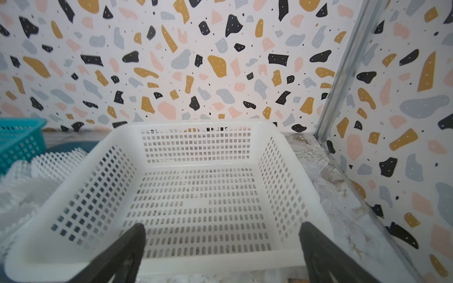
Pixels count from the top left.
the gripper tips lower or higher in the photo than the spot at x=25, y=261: Higher.
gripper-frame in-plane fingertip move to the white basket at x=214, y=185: Left by 2.1 cm, then down by 14.7 cm.
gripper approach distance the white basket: 20.5 cm.
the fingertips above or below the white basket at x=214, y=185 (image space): Below.
